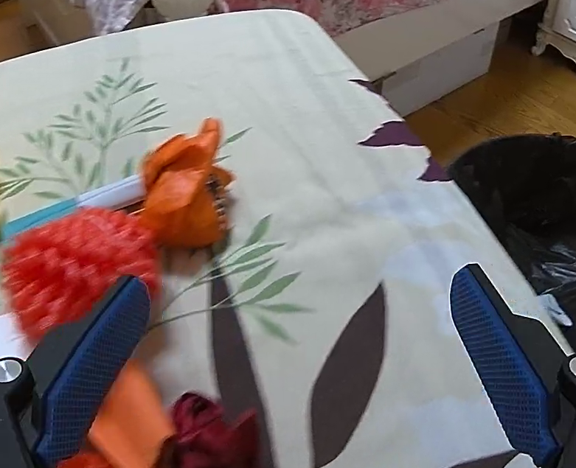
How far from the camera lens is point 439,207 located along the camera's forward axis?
248mm

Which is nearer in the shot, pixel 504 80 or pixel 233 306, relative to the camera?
pixel 233 306

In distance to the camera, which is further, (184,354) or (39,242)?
(184,354)

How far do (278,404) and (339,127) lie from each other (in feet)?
0.600

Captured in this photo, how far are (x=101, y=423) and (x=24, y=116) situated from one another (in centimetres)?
25.1

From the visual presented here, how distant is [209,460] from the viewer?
5.47 inches

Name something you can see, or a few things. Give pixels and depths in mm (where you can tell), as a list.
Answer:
- red net (78,274)
- pen (92,198)
- worktop (352,222): 237 mm
- orange wrapper (186,194): 203 mm
- orange scrap (130,430): 140 mm

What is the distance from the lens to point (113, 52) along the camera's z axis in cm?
35.1

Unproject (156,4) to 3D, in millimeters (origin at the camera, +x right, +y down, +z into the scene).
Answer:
(-184, -309, 545)

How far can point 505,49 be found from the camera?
1621 millimetres

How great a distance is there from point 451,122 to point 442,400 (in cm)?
127.8

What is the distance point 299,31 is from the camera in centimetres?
38.1

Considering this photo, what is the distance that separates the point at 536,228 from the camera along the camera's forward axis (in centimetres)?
43.7

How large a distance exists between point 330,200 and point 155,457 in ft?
0.529

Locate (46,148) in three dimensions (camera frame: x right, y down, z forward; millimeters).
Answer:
(-162, -52, 269)

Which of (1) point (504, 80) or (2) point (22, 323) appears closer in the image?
(2) point (22, 323)

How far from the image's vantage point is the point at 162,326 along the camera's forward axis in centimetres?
19.4

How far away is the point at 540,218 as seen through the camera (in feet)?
1.417
